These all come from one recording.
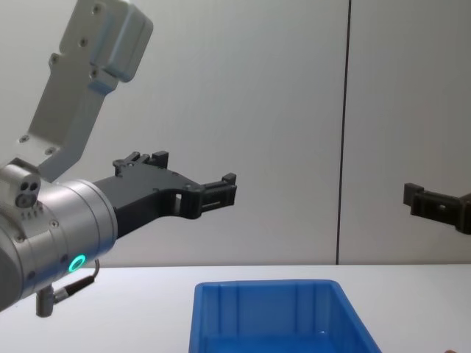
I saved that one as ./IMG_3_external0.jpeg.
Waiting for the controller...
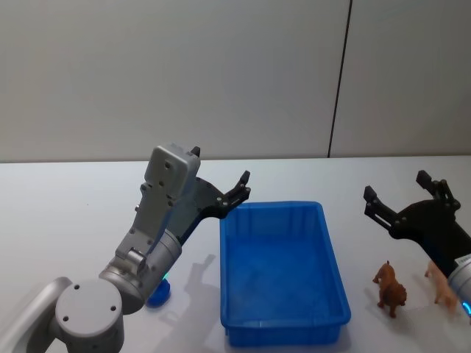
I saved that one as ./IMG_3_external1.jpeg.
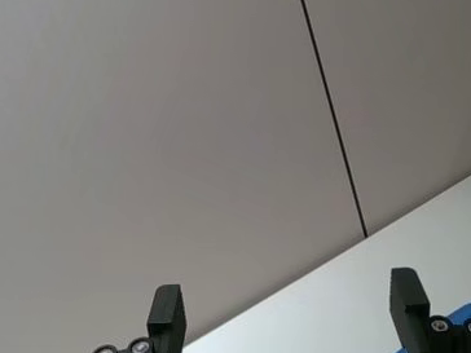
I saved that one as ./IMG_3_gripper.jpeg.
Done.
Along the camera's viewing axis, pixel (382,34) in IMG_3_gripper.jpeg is 55.4 cm out.
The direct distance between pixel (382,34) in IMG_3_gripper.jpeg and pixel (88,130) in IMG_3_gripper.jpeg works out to 33.3 cm.
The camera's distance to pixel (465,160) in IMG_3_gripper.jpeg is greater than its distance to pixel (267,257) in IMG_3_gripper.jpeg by 9.3 cm.
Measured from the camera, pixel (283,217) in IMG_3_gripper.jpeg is 55.8 cm away.
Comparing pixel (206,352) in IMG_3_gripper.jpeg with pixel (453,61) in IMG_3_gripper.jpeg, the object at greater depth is pixel (453,61) in IMG_3_gripper.jpeg.
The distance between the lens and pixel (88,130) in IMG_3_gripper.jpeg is 45.7 cm.
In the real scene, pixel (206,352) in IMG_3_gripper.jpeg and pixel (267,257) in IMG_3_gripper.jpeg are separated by 11.3 cm, point to point.
